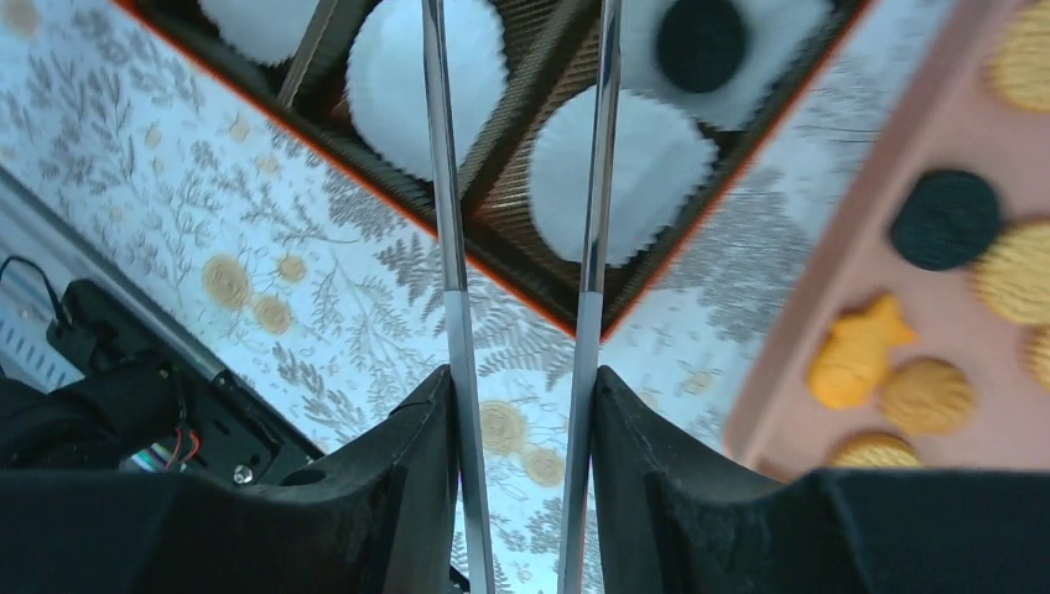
If the black disc located at (946, 219) were shoved straight toward the black cookie located at (700, 43), which way would it slide in the camera's view, left or right?
Left
To make the black cookie located at (700, 43) bump the black disc located at (946, 219) by a sideways shove, should the shove go leftward or rightward, as the camera sees it?
Rightward
Suppose the image is a map with north at the top. Is the black cookie located at (700, 43) north of the black disc located at (946, 219)?
Yes
